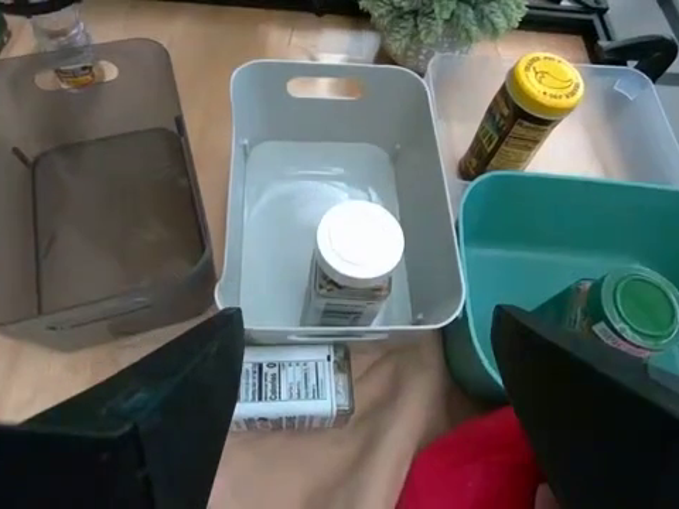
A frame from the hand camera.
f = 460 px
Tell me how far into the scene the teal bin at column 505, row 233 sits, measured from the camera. 35.8 cm
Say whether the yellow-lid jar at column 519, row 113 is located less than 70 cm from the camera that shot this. yes
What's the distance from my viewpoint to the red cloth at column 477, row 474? 26.4 cm
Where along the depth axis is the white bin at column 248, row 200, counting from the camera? 36.3 cm
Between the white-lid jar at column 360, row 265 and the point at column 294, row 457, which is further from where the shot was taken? the point at column 294, row 457
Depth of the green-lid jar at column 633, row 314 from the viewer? 23.4 cm
